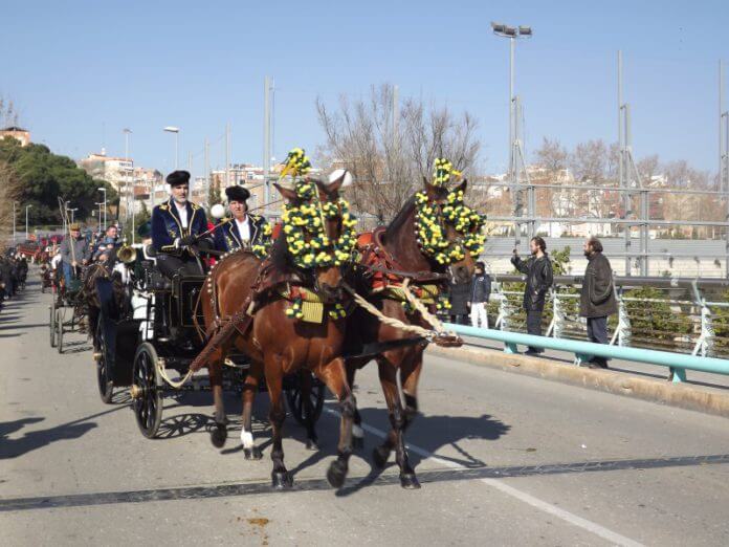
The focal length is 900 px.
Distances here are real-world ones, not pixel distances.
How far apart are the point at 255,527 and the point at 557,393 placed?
7625mm

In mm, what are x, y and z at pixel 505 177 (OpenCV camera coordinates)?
(5070, -3449, 32312)

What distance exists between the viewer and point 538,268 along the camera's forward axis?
51.5 feet

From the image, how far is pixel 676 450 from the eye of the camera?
873 centimetres

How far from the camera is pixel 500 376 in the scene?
14.9 m

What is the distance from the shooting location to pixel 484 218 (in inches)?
302

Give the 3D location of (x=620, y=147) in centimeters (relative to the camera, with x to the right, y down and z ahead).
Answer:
(796, -393, 2792)

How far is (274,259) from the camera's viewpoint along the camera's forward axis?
7.43 meters

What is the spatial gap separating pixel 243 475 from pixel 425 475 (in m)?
1.54

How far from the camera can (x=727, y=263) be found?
95.7 feet

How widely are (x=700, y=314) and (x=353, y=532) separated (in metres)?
10.4

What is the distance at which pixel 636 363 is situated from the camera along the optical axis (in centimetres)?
1509

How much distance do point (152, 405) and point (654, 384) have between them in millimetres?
6773

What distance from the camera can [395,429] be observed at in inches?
293

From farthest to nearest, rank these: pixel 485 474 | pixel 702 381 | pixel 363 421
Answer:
1. pixel 702 381
2. pixel 363 421
3. pixel 485 474

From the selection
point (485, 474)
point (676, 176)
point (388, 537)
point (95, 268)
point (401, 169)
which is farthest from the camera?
point (676, 176)

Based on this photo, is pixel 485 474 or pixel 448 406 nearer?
pixel 485 474

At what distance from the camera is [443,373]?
15273mm

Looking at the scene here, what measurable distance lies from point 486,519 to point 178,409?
5.72 m

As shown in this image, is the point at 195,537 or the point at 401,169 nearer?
the point at 195,537

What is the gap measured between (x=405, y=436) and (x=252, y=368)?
5.73 ft

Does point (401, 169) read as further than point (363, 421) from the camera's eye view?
Yes

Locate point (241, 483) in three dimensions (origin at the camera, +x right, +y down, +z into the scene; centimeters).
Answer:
(-101, 172, 733)
